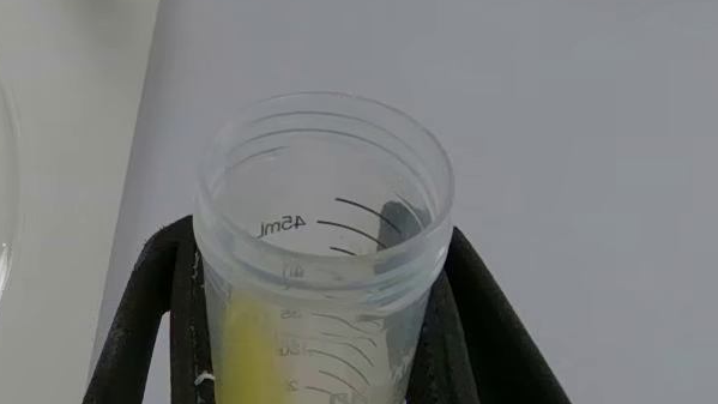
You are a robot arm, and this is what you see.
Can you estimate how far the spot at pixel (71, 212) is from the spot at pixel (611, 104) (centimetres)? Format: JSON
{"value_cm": 25.4}
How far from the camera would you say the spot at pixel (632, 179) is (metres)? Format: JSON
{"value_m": 0.370}
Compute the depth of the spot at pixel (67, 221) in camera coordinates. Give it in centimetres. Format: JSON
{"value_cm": 35.0}
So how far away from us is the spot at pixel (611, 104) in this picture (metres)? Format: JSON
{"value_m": 0.381}
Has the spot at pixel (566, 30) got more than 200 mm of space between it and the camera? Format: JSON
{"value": true}
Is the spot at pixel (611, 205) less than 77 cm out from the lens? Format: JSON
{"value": true}
